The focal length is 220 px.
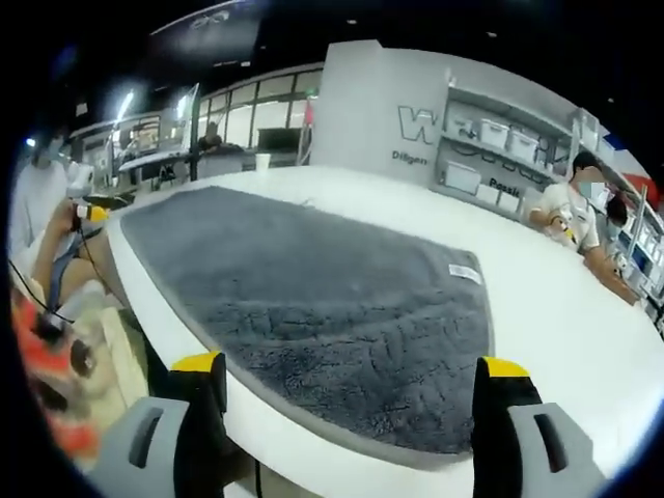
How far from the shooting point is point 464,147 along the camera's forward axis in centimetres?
211.0

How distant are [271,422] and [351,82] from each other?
10.750 ft

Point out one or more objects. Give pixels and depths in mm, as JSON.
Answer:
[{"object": "small white label", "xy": [464, 273], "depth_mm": 272}]

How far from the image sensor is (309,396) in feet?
0.363

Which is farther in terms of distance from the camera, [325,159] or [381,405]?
[325,159]

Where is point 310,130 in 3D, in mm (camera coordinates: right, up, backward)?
(-436, 1693, -2529)

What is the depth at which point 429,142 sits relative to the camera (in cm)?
228.9

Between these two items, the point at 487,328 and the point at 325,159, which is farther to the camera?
the point at 325,159

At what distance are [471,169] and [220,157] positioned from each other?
8.997 feet

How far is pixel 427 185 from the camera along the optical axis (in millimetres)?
2498

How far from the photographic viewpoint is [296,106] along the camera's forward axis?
10.462ft

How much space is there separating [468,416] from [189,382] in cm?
15.7

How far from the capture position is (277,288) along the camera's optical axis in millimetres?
198

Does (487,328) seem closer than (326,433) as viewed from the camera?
No

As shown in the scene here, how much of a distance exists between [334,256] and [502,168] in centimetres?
279.2

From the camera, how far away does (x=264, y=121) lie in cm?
353.4

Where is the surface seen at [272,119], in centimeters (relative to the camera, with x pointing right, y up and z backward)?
(-137.2, 266.4, -345.6)

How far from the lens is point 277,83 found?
309.6 cm
